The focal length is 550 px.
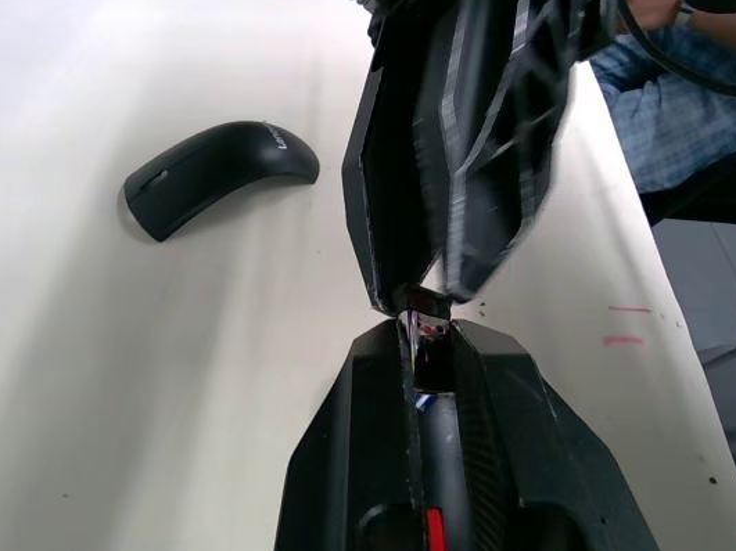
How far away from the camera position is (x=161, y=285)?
0.278 m

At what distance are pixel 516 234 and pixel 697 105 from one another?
2.982 feet

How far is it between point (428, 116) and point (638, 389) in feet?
0.691

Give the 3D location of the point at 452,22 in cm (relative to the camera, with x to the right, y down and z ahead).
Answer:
(1.4, -4.3, 9.4)

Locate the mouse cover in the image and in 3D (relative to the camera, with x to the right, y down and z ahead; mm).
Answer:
(216, 173), at (-83, -56, 300)

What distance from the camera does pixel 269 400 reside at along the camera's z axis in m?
0.239

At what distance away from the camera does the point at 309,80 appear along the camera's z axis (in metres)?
0.392

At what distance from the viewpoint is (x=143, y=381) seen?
0.799ft

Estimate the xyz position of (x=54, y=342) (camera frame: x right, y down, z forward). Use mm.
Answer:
(-147, 31, 255)

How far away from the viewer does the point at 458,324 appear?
91 millimetres

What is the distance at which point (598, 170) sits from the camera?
342 millimetres

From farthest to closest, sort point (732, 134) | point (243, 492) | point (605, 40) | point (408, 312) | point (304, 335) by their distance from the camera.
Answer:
point (732, 134) → point (304, 335) → point (243, 492) → point (605, 40) → point (408, 312)

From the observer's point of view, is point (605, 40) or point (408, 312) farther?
point (605, 40)

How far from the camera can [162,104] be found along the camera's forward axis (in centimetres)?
37.3

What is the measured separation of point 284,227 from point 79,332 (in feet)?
0.378

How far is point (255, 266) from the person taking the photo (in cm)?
28.8

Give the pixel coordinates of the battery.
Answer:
(420, 352)

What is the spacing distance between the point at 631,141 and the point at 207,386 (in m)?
0.828

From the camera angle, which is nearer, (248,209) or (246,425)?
(246,425)
